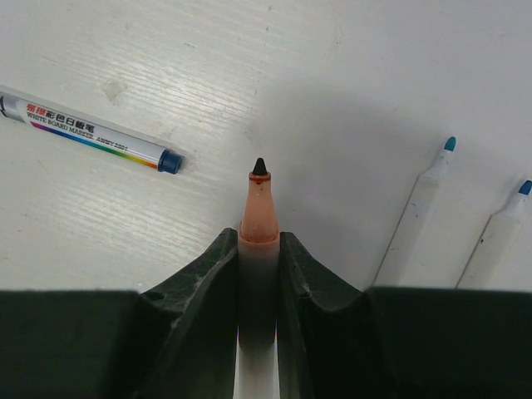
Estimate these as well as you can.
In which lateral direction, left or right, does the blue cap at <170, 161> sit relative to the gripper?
left
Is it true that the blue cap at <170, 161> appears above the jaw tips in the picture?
yes
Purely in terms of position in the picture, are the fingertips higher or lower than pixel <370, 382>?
higher
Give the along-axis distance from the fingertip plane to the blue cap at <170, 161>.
about 0.022 m
